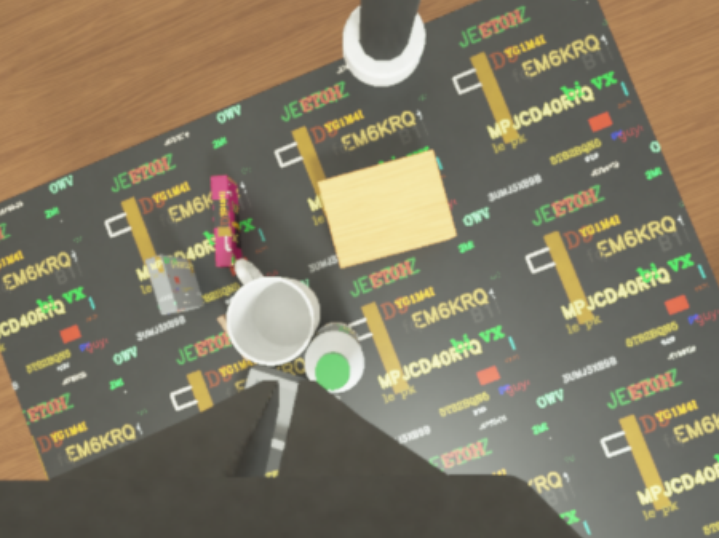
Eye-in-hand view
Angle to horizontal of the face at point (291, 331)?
0°
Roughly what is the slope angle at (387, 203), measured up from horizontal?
0°
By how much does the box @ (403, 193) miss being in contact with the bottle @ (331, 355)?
2.5 in
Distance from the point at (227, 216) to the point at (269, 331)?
5.4 in
